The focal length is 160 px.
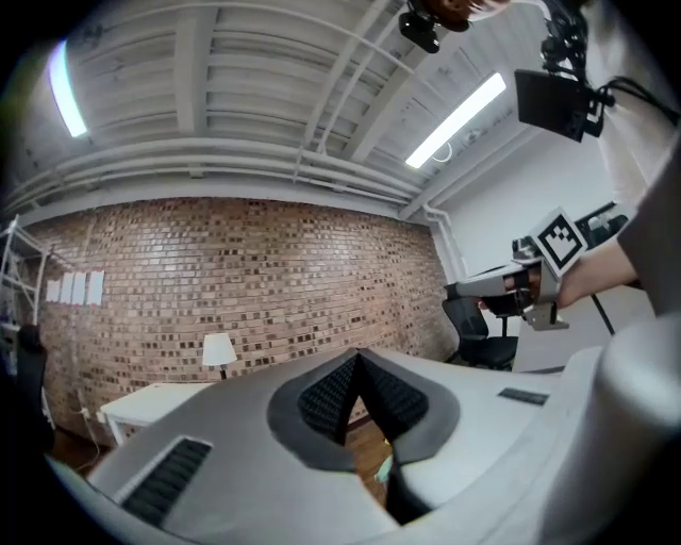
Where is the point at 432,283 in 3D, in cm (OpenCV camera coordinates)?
(130.2, 19.2, 226.4)

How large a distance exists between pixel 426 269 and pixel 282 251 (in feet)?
6.56

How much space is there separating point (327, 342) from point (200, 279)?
3.791ft

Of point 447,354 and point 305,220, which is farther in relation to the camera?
point 447,354

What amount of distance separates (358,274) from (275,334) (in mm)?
986

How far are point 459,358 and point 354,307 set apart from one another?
1918mm

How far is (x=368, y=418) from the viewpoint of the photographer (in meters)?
1.21

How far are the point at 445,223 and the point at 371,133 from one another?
1.75 metres

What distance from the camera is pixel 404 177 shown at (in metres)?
2.19

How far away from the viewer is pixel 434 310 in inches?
82.58

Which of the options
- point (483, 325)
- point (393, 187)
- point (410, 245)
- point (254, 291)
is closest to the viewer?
point (254, 291)

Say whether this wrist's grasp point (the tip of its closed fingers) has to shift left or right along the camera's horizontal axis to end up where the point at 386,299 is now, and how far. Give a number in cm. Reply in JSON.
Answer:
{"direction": "right", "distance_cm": 44.3}

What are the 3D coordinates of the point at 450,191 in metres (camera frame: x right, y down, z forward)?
(1.377, -1.063, 1.782)

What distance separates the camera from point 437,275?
2400 millimetres

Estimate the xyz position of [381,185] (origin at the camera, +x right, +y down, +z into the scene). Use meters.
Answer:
(0.420, -1.033, 1.785)

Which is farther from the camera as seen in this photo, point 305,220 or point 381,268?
point 381,268

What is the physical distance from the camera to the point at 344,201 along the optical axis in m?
1.92

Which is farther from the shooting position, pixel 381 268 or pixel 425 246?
pixel 425 246

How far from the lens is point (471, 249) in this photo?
78.57 inches

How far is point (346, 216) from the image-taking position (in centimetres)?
186.9

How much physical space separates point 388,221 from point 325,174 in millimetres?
1155

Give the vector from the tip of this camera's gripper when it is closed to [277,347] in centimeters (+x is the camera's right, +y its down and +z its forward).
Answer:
(-54.8, 54.2, 101.0)

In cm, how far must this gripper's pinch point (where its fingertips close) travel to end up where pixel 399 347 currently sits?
181.4

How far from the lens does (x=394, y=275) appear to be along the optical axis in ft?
6.33

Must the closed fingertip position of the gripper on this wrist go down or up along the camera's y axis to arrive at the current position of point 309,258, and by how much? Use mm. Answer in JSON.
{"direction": "up", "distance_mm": 175}

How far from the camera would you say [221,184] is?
1248 mm

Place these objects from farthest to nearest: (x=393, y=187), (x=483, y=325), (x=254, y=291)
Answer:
(x=393, y=187) > (x=483, y=325) > (x=254, y=291)
